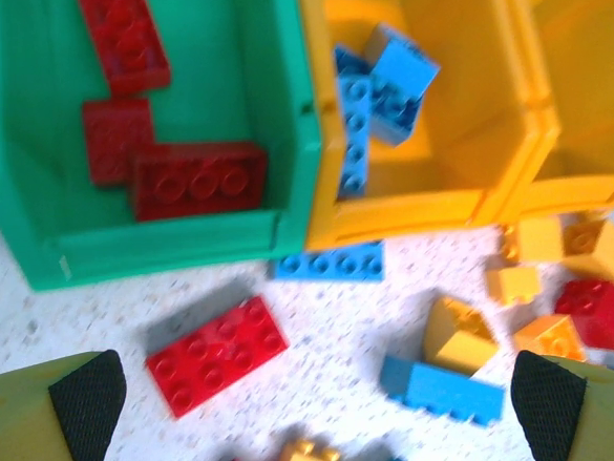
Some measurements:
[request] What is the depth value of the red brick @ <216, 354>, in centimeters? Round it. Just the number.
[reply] 20
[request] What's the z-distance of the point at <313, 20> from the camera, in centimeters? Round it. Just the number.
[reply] 17
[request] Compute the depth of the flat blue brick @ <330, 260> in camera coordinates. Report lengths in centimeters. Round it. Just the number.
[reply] 22
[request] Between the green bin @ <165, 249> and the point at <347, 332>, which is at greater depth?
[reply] point at <347, 332>
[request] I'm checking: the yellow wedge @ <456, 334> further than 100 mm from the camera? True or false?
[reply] True.
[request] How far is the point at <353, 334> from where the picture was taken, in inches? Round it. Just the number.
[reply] 10
